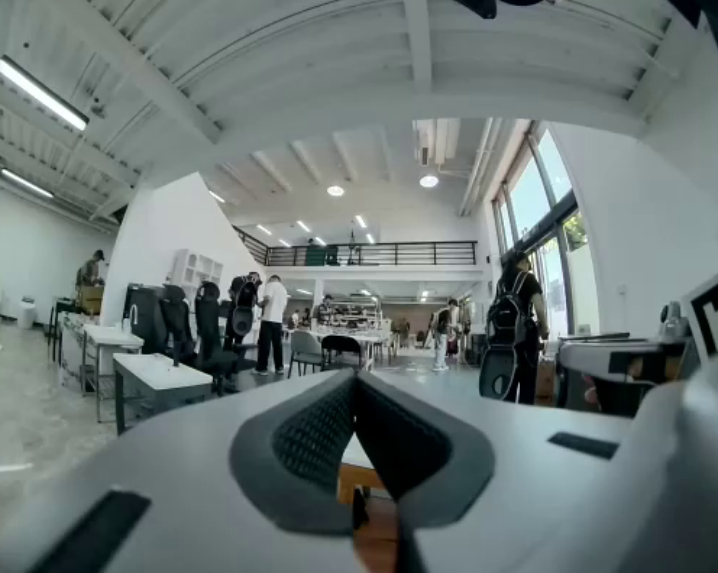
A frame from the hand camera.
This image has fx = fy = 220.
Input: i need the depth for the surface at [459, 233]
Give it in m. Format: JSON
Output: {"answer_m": 6.61}
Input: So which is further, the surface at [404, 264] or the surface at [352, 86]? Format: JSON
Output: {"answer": "surface at [404, 264]"}
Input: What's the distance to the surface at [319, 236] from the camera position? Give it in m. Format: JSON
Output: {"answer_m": 7.63}
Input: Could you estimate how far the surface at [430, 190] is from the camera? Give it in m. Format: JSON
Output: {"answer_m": 6.76}
